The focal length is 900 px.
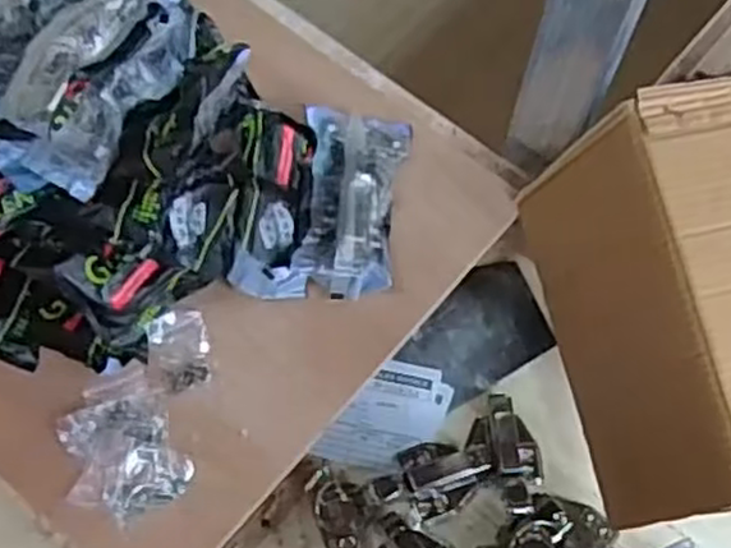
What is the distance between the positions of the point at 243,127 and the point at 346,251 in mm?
114

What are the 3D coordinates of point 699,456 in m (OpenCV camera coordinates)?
(0.192, 0.105, 0.504)

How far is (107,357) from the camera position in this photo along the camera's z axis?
551mm

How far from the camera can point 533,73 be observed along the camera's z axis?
22.84 inches

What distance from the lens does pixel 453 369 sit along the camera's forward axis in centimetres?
65.0

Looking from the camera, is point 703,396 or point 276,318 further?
point 276,318

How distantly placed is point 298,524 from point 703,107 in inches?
14.56

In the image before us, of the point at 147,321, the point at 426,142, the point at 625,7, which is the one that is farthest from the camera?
the point at 426,142

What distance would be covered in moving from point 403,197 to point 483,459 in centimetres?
19.3

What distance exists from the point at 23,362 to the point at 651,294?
0.390 m

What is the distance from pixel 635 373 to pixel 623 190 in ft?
0.367

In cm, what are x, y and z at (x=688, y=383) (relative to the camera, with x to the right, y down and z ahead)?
(18.6, 6.4, 51.0)

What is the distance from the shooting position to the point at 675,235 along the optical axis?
519 millimetres

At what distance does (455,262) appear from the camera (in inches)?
25.01

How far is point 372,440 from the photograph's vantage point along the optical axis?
0.626 meters

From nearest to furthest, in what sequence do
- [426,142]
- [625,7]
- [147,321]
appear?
[625,7], [147,321], [426,142]

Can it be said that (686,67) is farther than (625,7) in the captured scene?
Yes

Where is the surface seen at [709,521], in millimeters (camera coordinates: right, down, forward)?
(237, 171, 601)

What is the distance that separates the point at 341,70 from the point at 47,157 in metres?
0.257

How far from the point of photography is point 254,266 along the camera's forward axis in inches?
23.33

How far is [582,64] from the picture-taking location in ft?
1.803

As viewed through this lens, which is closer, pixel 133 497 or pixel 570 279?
pixel 133 497

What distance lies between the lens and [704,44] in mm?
720
